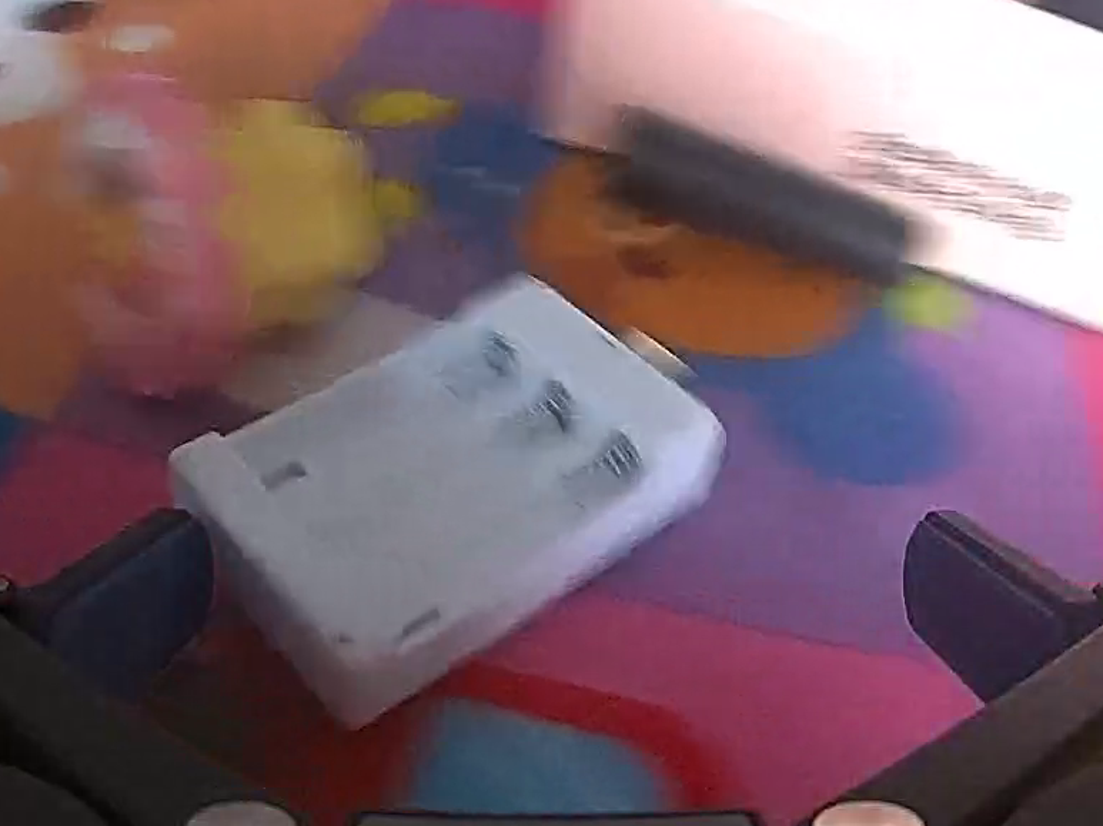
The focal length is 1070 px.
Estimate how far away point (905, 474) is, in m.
0.189
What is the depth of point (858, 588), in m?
0.167
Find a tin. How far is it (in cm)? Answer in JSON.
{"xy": [170, 247], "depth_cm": 15.8}
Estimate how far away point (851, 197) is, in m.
0.229
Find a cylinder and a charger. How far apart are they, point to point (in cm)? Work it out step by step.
Cylinder: at (755, 190), depth ≈ 22.9 cm
Charger: at (455, 490), depth ≈ 13.6 cm
Offset in the image plane ≈ 7.3 cm
Depth offset = 22.9 - 13.6 = 9.3 cm
Straight-line distance = sqrt(offset in the image plane^2 + depth offset^2) = sqrt(7.3^2 + 9.3^2) = 11.8 cm
